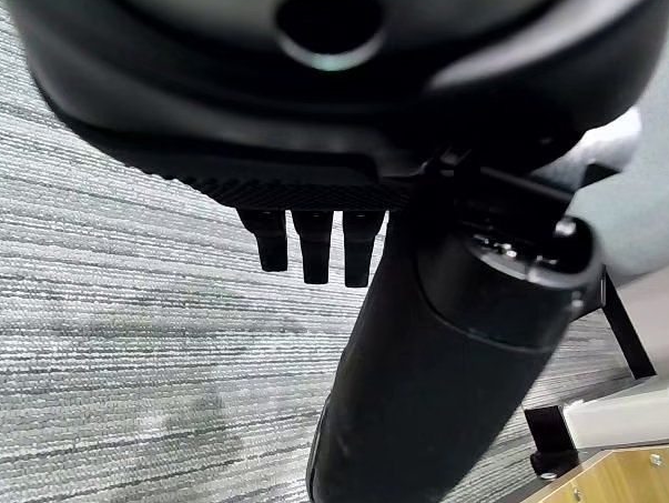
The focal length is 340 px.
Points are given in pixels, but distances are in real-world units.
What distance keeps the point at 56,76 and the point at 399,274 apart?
2.32 inches

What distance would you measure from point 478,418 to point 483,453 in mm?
13

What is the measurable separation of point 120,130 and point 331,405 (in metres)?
0.07

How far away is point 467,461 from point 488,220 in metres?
0.05

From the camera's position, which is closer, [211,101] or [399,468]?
[211,101]

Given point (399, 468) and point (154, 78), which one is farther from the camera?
point (399, 468)

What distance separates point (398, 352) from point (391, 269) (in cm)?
1.6

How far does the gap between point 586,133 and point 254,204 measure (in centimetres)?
6.6

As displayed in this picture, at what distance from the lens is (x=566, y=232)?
0.194 ft

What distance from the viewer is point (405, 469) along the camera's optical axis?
72mm

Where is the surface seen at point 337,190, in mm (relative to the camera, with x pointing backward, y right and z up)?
(-70, 1, 12)

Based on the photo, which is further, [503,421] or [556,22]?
[503,421]

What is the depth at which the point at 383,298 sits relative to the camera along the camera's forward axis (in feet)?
0.21

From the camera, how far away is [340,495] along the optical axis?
3.22 inches

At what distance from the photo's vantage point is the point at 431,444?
67mm

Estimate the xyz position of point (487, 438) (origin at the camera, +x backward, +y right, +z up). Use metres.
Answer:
(-0.066, 0.031, -0.038)

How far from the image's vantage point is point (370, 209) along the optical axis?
79 mm

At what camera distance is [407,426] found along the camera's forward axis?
6.6cm

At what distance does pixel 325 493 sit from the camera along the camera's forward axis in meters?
0.09

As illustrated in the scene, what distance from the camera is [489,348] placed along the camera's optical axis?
55mm

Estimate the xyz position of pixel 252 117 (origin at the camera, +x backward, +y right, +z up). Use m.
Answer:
(-0.051, -0.012, 0.020)
